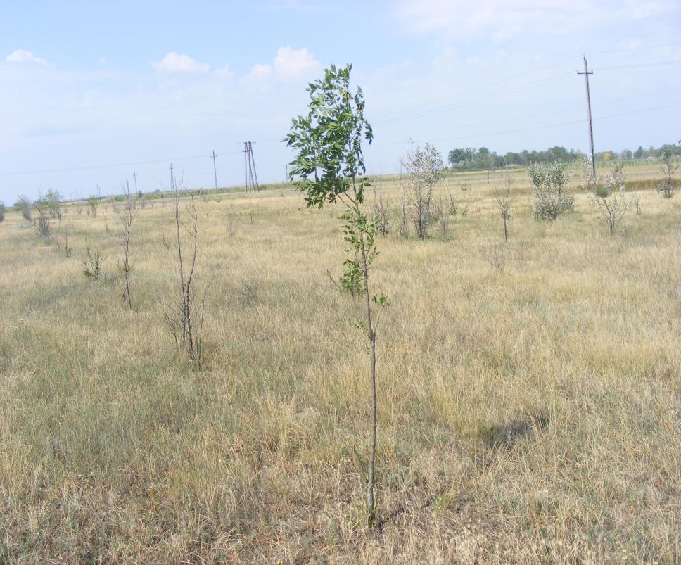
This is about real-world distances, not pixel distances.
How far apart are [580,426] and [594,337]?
2057 mm

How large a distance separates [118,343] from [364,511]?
450 cm

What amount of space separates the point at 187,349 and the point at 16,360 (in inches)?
75.0

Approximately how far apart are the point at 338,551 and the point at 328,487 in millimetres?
573

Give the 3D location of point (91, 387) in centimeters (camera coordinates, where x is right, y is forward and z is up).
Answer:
(-243, 486, -103)

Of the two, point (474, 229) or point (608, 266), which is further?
point (474, 229)

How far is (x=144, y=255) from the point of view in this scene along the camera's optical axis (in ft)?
49.0

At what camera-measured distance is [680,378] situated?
14.1 ft

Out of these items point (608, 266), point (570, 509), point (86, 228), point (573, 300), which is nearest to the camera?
point (570, 509)

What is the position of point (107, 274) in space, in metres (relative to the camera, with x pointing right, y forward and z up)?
(-5.27, 11.26, 0.18)

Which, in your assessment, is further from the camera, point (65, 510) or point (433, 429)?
point (433, 429)

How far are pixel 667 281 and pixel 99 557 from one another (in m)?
8.31

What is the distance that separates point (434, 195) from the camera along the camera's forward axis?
32.5m

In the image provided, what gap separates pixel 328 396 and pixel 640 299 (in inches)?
196

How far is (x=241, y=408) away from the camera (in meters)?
4.34

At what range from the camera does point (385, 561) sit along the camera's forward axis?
2627 mm

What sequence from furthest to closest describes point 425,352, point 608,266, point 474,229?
point 474,229 > point 608,266 > point 425,352

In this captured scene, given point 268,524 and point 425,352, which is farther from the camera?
point 425,352

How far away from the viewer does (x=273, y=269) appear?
11.3 m

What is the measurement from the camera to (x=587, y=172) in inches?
691

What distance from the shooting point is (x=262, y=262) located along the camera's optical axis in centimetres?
1245

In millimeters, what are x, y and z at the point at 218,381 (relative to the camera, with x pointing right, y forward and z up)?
(-1212, 4934, -985)

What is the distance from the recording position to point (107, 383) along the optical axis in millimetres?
4930
